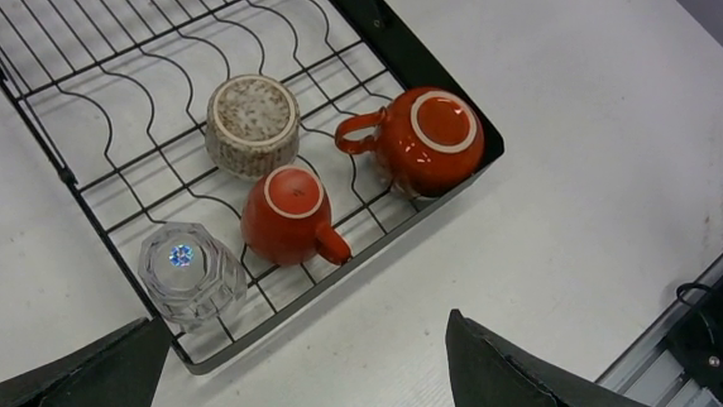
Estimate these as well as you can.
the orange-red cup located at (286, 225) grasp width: 6 cm
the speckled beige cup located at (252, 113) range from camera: 35 cm
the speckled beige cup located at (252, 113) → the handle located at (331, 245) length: 11 cm
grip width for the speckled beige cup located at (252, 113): 6 cm
